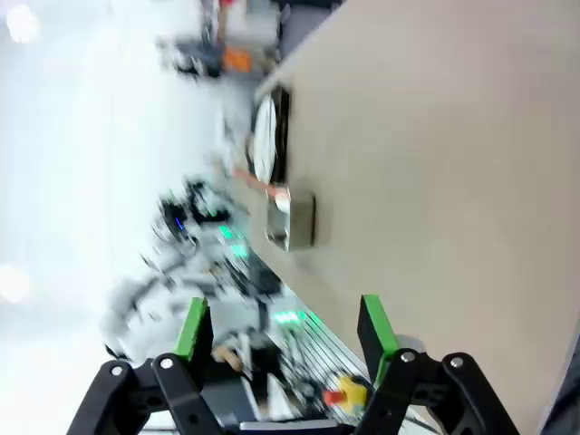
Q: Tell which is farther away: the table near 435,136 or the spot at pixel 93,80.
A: spot at pixel 93,80
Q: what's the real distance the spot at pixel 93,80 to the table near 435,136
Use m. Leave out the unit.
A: 4.67
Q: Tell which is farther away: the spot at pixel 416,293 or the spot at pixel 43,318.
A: spot at pixel 43,318
